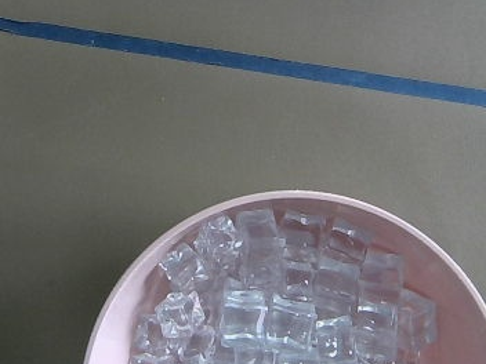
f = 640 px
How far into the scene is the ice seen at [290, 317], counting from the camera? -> 34.2 centimetres
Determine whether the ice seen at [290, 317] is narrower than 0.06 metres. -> yes
